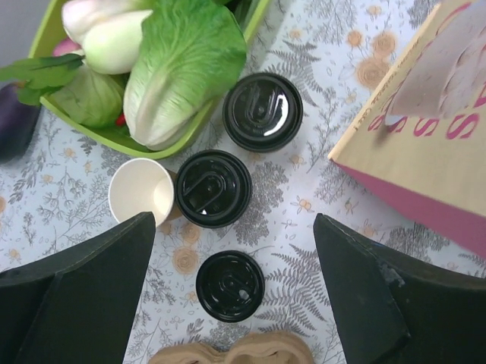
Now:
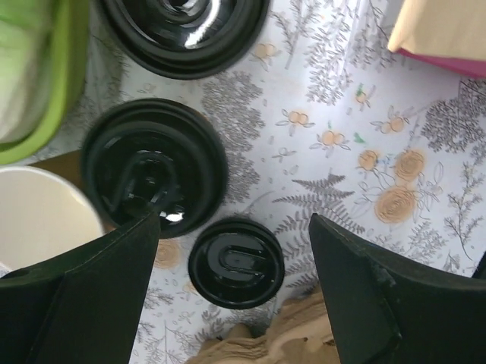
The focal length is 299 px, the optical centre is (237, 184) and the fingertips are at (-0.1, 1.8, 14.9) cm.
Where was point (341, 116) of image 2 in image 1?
[332, 213]
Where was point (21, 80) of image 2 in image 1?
[179, 124]
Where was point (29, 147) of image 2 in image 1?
[158, 155]
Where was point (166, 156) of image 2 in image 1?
[223, 179]
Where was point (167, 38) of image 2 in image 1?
[246, 129]
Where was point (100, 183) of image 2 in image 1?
[185, 180]
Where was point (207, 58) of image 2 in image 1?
[261, 143]
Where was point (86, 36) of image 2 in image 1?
[207, 121]
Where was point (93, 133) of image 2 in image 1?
[194, 156]
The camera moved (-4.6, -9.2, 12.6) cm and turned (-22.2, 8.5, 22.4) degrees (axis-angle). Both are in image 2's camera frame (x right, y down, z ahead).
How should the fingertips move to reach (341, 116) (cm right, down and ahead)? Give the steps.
Match in image 1: (332, 213)
Lens distortion: small
Corrected for the turn = (332, 213) rotated by (22.2, -8.5, -22.4) degrees = (271, 67)
Parallax in x = 271 - 341 = -70 px
Pixels from centre = 271 - 237 = 34 px
Depth = (focal length * move right - pixels from centre * move ahead) / parallax = (299 * (-4.6) - 34 * 12.6) / (-70) = (-1375.4 - 428.4) / (-70) = -1803.8 / (-70) = 25.8 cm
Right of the camera = (x - centre x) * depth / focal length = (341 - 237) * 25.8 / 299 = 9.0 cm
Down from the camera = (y - centre y) * depth / focal length = (116 - 184) * 25.8 / 299 = -5.9 cm
Offset = (right, down, depth) - fingertips = (9.0, -5.9, 25.8) - (-0.1, 1.8, 14.9) = (9.1, -7.7, 10.9) cm
If I closed now, would that point be between the fingertips? no
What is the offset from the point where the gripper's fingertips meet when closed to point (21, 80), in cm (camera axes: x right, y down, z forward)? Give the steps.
Match in image 1: (179, 124)
Lens distortion: small
Corrected for the turn = (179, 124) rotated by (22.2, -8.5, -22.4) degrees = (70, 27)
Parallax in y = 27 - 80 = -53 px
Pixels from centre = 27 - 184 = -157 px
Depth = (focal length * move down - pixels from centre * move ahead) / parallax = (299 * (-9.2) - (-157) * 12.6) / (-53) = (-2750.8 - (-1978.2)) / (-53) = -772.6 / (-53) = 14.6 cm
Right of the camera ≈ -10.7 cm
Down from the camera ≈ -5.2 cm
Offset = (right, down, depth) - fingertips = (-10.7, -5.2, 14.6) - (-0.1, 1.8, 14.9) = (-10.6, -7.0, -0.3) cm
If I closed now, would that point be between the fingertips? no
